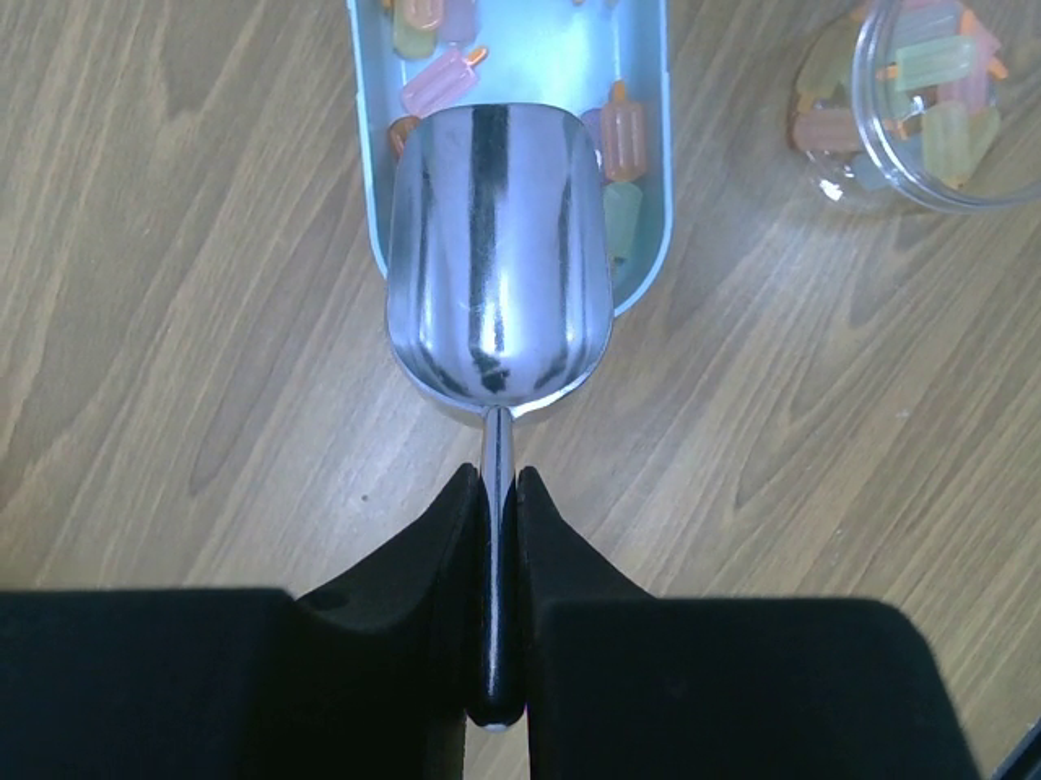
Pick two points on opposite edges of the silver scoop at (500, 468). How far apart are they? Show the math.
True size ~ 11.1 cm
Edges: (500, 106), (500, 727)
Apparent size = 727 - 106 = 621 px
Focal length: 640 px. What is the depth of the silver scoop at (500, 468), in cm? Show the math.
Distance from the camera = focal length * true size / apparent size = 640 * 11.1 / 621 = 11.4 cm
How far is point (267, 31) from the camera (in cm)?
24.2
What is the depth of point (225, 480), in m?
0.277
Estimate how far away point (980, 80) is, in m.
0.236
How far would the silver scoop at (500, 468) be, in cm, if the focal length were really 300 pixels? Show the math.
Distance from the camera = focal length * true size / apparent size = 300 * 11.1 / 621 = 5.4 cm
